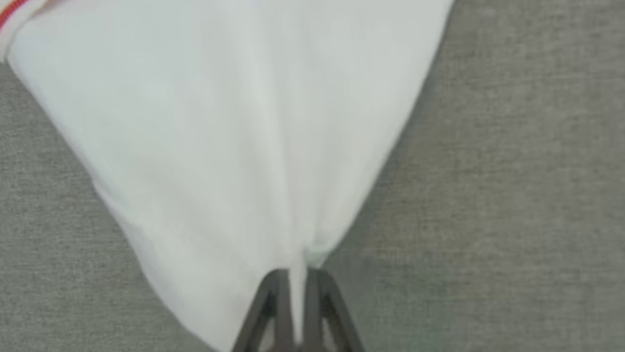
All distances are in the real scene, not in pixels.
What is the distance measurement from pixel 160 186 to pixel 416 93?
0.228 ft

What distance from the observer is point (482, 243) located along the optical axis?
0.131 meters

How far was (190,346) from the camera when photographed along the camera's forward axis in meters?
0.150

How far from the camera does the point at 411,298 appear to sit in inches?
5.25

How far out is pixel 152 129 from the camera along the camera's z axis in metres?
0.142

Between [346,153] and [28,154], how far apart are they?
0.101m

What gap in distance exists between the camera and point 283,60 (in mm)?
134

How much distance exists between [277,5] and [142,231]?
67 mm

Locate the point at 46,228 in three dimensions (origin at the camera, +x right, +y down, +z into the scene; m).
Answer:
(-0.083, 0.016, 0.161)

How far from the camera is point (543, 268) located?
12.7cm

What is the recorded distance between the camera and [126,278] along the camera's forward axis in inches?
6.05

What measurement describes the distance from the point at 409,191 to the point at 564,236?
39 mm

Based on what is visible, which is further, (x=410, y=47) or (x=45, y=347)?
(x=45, y=347)

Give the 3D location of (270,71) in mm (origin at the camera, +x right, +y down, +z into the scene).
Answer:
(-10, -25, 134)

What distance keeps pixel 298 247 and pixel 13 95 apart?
10.6 cm

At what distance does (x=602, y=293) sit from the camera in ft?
0.405

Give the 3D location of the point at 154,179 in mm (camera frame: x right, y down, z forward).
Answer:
(-42, 1, 140)

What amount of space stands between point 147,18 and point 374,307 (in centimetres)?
9.7

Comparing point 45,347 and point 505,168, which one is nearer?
point 505,168

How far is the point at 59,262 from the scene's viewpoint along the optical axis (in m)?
0.160

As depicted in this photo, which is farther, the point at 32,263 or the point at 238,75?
the point at 32,263
